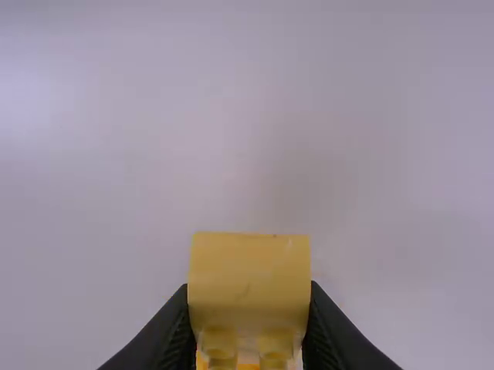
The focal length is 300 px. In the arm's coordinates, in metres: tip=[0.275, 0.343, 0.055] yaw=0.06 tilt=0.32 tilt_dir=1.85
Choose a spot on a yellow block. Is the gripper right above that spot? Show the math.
Yellow block: pixel (248, 278)
Spot straight below the gripper: (250, 299)
Error right in the picture ≈ 0.001 m
Error up in the picture ≈ 0.013 m
Picture right, in the arm's axes = (cos(yaw), sin(yaw)) = (cos(0.06), sin(0.06)) = (0.998, 0.060)
Picture up, in the arm's axes = (-sin(yaw), cos(yaw)) = (-0.060, 0.998)
Move = error right × picture right + error up × picture up = 0.001 × (0.998, 0.060) + 0.013 × (-0.060, 0.998) = (0.000, 0.013) m
Target = tip + move = (0.275, 0.343) + (0.000, 0.013) = (0.275, 0.356) m
Distance to move = √(0.000² + 0.013²) = 0.013 m
Lined up (within 0.02 m)? 0.013 < 0.02, so yes
